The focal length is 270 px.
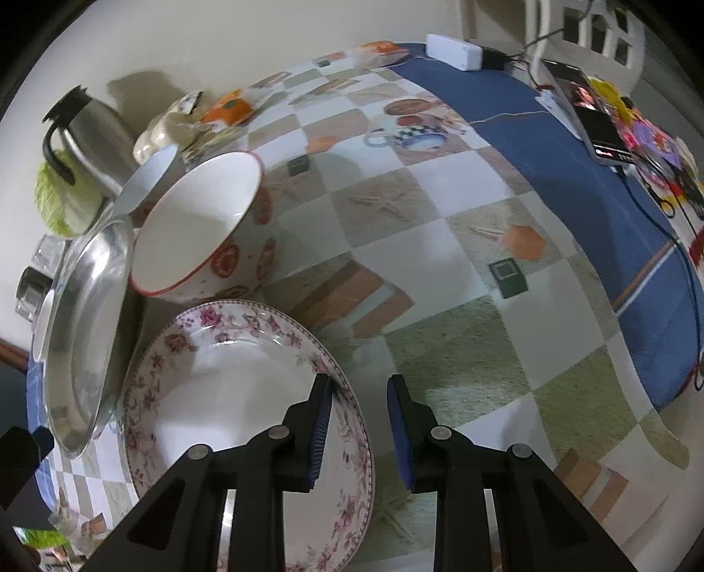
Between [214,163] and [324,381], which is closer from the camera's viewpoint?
[324,381]

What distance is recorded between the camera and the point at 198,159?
286mm

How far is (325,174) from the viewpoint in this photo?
20.8 centimetres

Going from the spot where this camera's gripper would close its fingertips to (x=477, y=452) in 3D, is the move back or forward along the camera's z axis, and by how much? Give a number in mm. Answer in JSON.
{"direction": "back", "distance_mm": 59}

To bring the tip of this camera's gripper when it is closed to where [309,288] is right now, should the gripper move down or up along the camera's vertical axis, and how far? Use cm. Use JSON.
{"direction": "up", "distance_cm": 5.0}

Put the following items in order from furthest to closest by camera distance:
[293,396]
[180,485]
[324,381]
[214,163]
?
[214,163] → [293,396] → [324,381] → [180,485]

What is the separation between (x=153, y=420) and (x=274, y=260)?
6.03 inches

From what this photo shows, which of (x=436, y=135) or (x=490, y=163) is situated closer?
(x=490, y=163)

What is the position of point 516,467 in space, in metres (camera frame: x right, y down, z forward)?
(0.047, 0.046, 0.060)

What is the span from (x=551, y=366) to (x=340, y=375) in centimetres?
11.9

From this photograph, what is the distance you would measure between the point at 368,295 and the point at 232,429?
0.384 ft

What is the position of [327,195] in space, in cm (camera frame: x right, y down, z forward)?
(-2.3, -9.1, 19.9)

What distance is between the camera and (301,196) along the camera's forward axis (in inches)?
8.01

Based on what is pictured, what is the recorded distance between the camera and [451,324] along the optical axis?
0.472ft

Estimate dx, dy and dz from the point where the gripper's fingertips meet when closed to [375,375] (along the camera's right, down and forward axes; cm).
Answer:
(0.9, -0.1, 1.3)

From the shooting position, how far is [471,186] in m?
0.18

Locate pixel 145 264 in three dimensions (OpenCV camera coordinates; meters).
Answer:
(-0.151, -0.033, 0.148)

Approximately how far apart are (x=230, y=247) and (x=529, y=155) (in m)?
0.25

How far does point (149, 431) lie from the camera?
0.462 ft

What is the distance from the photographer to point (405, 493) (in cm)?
11.6

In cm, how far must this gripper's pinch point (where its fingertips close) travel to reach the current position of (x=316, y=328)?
4.7

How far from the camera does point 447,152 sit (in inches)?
7.62

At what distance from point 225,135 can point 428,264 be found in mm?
352

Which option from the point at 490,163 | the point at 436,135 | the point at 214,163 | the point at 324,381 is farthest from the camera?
the point at 436,135

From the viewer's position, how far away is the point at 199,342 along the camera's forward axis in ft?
0.52

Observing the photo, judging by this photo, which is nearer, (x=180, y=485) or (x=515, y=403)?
(x=180, y=485)

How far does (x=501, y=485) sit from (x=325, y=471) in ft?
0.29
